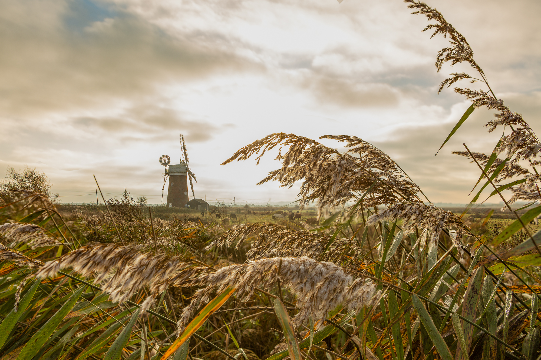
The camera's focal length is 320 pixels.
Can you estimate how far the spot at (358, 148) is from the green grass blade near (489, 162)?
22.2 centimetres
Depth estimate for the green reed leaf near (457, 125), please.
54.6 centimetres
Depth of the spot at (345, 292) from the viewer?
36.2 centimetres
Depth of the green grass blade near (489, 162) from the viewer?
50.8 centimetres
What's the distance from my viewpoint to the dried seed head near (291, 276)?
36.0 centimetres
